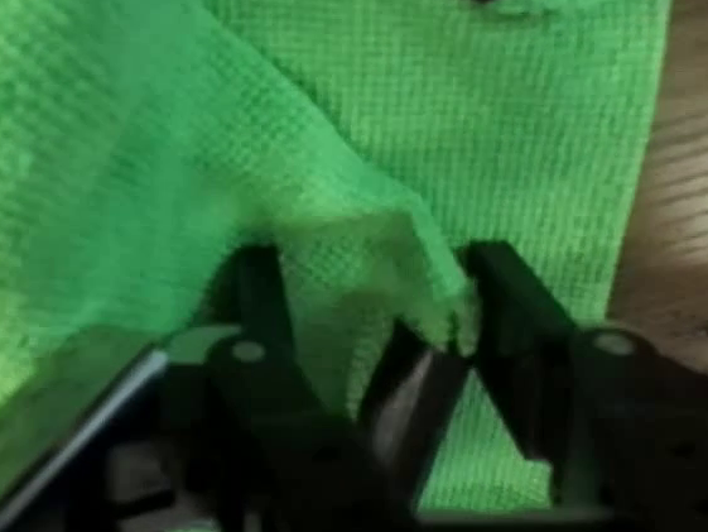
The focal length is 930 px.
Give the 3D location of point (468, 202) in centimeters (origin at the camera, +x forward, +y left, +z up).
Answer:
(16.2, -1.9, 1.1)

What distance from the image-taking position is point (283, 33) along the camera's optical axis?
143 mm

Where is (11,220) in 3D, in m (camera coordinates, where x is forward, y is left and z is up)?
(0.122, 0.047, 0.006)

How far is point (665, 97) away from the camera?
157 mm

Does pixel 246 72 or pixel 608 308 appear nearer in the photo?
pixel 246 72

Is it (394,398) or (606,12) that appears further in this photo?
(394,398)

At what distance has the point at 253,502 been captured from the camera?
0.339ft

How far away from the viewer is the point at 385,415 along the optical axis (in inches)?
6.89

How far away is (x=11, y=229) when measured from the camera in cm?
12.2

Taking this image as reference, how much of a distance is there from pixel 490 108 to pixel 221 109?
4.3 cm

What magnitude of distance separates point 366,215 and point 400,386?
3.5cm

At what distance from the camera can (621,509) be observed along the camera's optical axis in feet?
0.319

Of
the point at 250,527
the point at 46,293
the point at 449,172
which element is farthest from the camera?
the point at 449,172

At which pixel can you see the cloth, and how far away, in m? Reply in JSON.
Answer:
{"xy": [30, 130], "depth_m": 0.116}

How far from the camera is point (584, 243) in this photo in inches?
6.63

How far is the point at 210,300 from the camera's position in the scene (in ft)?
0.533

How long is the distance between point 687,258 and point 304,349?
0.072 metres

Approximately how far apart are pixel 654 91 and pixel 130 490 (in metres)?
0.100
